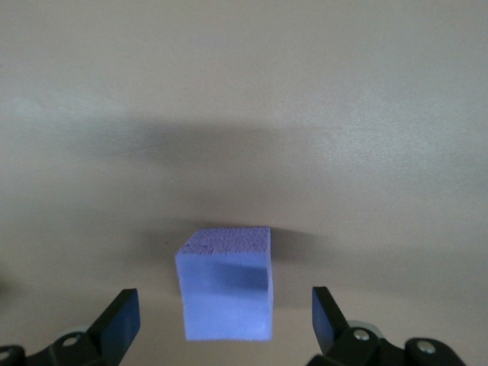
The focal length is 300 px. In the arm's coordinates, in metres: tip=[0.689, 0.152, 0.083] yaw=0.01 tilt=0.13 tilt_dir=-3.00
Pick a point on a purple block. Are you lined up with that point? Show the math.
Purple block: at (223, 263)
Going straight down, the gripper lands at: (234, 271)
Gap right in the picture ~ -0.007 m
Gap up in the picture ~ 0.005 m
Picture right, in the arm's axes = (cos(yaw), sin(yaw)) = (cos(0.01), sin(0.01)) = (1.000, 0.010)
Picture up, in the arm's axes = (-sin(yaw), cos(yaw)) = (-0.010, 1.000)
Move = gap right * picture right + gap up * picture up = -0.007 * (1.000, 0.010) + 0.005 * (-0.010, 1.000) = (-0.007, 0.005) m
Goal = tip + move = (0.689, 0.152) + (-0.007, 0.005) = (0.682, 0.157) m
Length of the move = sqrt((-0.007)**2 + 0.005**2) = 0.009 m
Lined up (within 0.02 m)? 0.009 < 0.02, so yes
